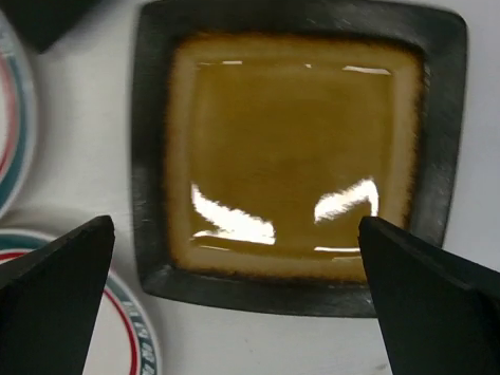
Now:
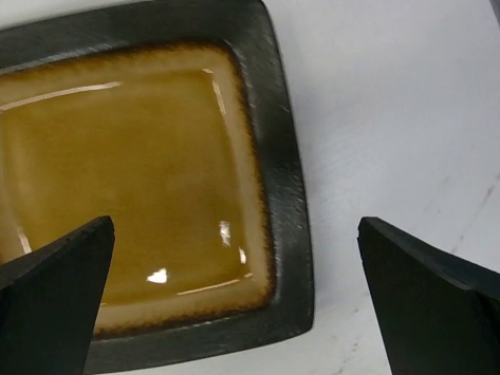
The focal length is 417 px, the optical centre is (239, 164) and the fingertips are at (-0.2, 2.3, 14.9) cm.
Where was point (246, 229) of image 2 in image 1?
[384, 214]
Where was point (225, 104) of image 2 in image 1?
[400, 103]
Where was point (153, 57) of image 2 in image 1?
[351, 49]
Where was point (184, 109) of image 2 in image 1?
[360, 98]
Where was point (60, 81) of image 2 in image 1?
[263, 51]
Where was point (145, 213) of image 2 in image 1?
[297, 181]
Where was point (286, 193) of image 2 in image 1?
[435, 192]
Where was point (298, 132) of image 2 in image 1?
[461, 140]
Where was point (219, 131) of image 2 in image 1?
[386, 125]
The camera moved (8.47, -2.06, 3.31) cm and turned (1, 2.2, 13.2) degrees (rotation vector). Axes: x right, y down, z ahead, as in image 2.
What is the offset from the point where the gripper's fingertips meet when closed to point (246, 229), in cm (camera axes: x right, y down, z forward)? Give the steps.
Same point in image 1: (384, 214)
Lens distortion: small
Corrected for the turn = (384, 214) rotated by (-1, -2.2, -13.2) degrees = (375, 188)
Disparity in x = 375 - 246 = 129 px
Pixels from centre = 375 - 239 = 136 px
Depth = (focal length · move right - pixels from centre · move ahead) / disparity = (417 · 8.47 - 136 · 3.31) / 129 = (3531.99 - 450.16) / 129 = 3081.83 / 129 = 23.9 cm
Right of the camera = (x - centre x) · depth / focal length = (246 - 239) · 23.9 / 417 = 0.4 cm
Down from the camera = (y - centre y) · depth / focal length = (229 - 164) · 23.9 / 417 = 3.7 cm
Offset = (right, down, depth) - fingertips = (0.4, 3.7, 23.9) - (-0.2, 2.3, 14.9) = (0.6, 1.4, 9.0) cm
Would the fingertips close on that exact spot? no
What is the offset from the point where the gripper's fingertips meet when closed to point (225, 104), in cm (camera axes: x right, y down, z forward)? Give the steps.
Same point in image 1: (400, 103)
Lens distortion: small
Corrected for the turn = (400, 103) rotated by (-1, -2.2, -13.2) degrees = (365, 78)
Disparity in x = 365 - 225 = 140 px
Pixels from centre = 365 - 239 = 126 px
Depth = (focal length · move right - pixels from centre · move ahead) / disparity = (417 · 8.47 - 126 · 3.31) / 140 = (3531.99 - 417.06) / 140 = 3114.93 / 140 = 22.2 cm
Right of the camera = (x - centre x) · depth / focal length = (225 - 239) · 22.2 / 417 = -0.7 cm
Down from the camera = (y - centre y) · depth / focal length = (104 - 164) · 22.2 / 417 = -3.2 cm
Offset = (right, down, depth) - fingertips = (-0.7, -3.2, 22.2) - (-0.2, 2.3, 14.9) = (-0.5, -5.5, 7.3) cm
Would the fingertips close on that exact spot? no
